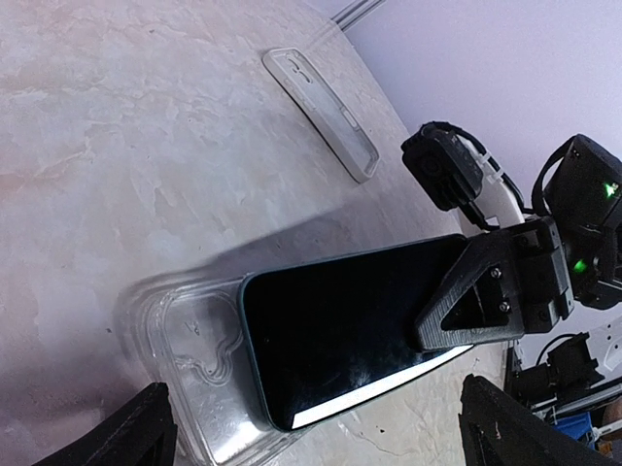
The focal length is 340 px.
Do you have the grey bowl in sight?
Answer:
no
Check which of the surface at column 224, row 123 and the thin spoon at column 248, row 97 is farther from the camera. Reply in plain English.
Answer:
I can't tell, because I don't see any thin spoon.
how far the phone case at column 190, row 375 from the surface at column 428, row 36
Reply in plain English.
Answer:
The distance from the phone case at column 190, row 375 to the surface at column 428, row 36 is 72.4 centimetres.
